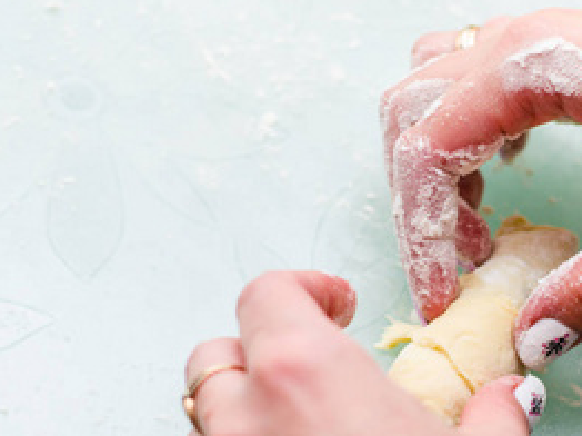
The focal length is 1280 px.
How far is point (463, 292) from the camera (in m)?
0.390
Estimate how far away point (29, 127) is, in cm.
42.8
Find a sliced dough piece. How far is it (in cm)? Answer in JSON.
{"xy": [478, 321], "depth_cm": 37.4}
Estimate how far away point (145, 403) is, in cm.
39.6
